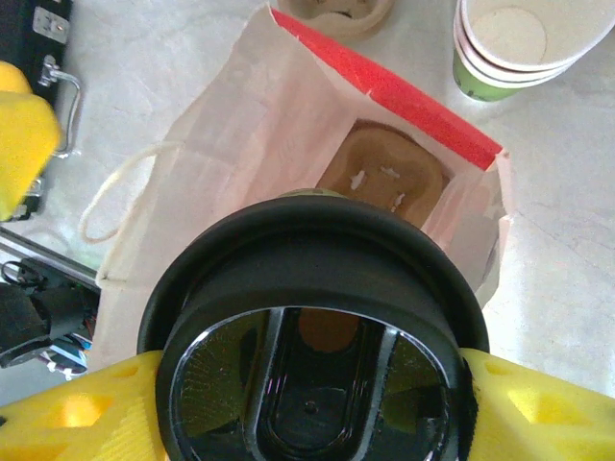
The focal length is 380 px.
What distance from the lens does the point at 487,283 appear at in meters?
0.148

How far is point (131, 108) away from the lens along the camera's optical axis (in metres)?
0.460

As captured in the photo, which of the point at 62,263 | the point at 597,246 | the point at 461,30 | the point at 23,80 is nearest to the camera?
the point at 23,80

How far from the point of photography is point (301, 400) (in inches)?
3.23

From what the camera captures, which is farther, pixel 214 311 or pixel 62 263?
pixel 62 263

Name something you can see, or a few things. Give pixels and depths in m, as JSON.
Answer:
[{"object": "takeout coffee", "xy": [307, 260], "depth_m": 0.075}, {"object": "bag", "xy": [222, 126], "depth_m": 0.193}, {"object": "brown cardboard cup tray", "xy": [384, 177], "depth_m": 0.369}]

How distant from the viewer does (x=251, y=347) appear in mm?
79

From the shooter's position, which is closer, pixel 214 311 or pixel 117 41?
pixel 214 311

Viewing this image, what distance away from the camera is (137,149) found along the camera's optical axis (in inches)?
18.25

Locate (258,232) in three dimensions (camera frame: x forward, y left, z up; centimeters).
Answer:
(8.5, 1.0, 0.0)

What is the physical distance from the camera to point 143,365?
8.3cm

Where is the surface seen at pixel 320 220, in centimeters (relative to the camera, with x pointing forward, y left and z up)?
(8.4, -0.4, 0.3)

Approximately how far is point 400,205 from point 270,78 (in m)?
0.215

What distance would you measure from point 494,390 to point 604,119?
38.0 centimetres

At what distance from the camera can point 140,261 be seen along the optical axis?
0.200 meters

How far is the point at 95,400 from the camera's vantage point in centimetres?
6.9

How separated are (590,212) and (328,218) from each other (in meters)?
0.373
